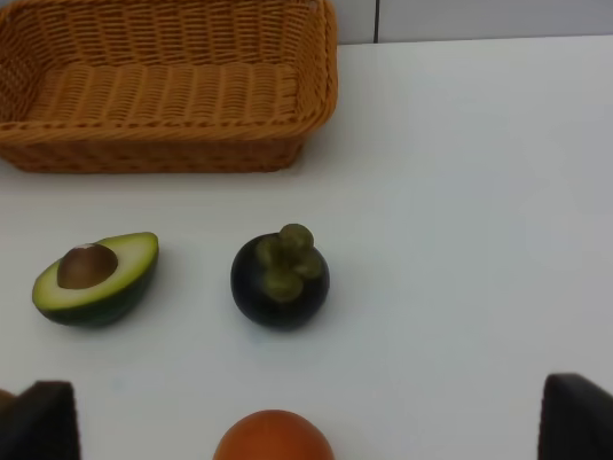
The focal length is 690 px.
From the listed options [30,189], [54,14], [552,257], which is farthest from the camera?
[54,14]

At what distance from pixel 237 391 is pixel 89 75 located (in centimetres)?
38.5

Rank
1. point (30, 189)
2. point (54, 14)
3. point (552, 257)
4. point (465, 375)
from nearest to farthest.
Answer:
point (465, 375) → point (552, 257) → point (30, 189) → point (54, 14)

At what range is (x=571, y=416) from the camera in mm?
107

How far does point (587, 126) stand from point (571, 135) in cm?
1.9

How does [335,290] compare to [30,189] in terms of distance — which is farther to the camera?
[30,189]

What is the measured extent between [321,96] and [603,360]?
0.257 metres

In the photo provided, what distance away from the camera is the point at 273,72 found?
0.657m

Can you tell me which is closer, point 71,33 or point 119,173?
point 119,173

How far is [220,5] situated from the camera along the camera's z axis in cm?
62.5

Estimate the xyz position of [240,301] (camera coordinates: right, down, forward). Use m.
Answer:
(-0.041, 0.044, 0.428)

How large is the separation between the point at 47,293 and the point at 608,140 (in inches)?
17.54

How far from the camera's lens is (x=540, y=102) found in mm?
612

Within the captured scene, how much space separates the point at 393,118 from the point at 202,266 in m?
0.224

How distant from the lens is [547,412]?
0.382 ft

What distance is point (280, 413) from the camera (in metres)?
0.364

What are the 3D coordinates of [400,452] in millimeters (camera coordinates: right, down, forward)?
(53, 126, 393)

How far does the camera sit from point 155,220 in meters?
0.529

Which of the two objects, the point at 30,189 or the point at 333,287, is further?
the point at 30,189

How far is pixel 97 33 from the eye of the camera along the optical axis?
25.56 inches

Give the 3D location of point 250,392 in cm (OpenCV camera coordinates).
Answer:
(-3.4, 10.0, 42.1)

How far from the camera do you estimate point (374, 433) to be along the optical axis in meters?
0.401

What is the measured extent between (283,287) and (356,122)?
0.241 meters
